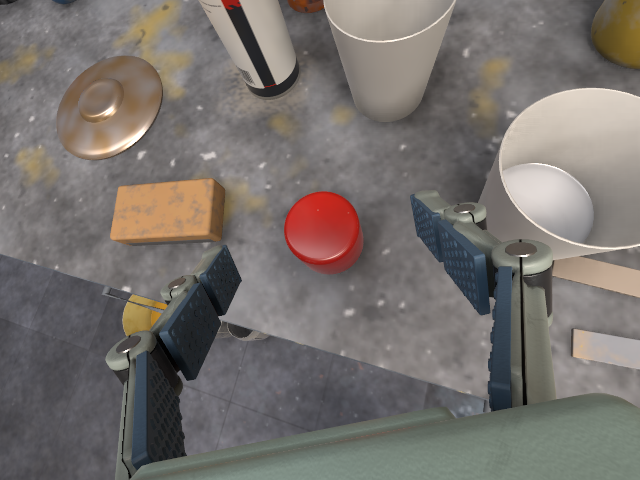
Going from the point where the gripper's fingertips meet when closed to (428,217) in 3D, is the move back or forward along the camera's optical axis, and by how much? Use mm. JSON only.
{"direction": "back", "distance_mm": 22}

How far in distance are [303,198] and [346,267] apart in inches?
2.94

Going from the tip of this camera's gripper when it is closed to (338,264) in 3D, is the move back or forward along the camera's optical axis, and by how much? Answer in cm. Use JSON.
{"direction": "forward", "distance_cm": 10.8}

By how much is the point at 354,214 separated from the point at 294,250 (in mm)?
57

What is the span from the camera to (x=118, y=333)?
1239mm

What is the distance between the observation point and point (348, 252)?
266mm

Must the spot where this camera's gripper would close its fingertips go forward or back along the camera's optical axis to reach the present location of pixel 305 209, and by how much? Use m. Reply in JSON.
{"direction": "forward", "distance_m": 0.108}

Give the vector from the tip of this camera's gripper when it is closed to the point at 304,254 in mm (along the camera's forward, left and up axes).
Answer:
(98, 13, -6)

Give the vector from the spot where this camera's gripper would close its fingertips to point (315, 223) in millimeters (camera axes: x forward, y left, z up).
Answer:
(103, 4, 19)

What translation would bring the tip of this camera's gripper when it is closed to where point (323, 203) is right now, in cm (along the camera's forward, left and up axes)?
(10.6, -0.2, 3.6)

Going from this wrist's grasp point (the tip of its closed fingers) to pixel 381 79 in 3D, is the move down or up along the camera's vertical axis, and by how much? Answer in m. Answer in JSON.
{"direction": "up", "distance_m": 0.137}

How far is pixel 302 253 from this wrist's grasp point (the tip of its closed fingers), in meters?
0.100

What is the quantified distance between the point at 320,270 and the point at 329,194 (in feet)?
0.223

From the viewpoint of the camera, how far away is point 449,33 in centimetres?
35.5

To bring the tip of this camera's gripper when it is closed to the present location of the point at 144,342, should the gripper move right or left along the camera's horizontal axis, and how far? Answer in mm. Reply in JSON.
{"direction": "left", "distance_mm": 61}

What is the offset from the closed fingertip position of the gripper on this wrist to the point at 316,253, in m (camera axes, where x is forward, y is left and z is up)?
(0.096, 0.004, -0.005)

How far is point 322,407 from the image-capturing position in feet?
3.426

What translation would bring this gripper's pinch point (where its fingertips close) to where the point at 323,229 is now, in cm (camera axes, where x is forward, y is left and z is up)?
(10.0, -0.2, 1.4)

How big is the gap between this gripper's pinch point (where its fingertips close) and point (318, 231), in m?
0.101

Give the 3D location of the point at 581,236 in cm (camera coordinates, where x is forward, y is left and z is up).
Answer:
(24.5, -19.4, 0.3)
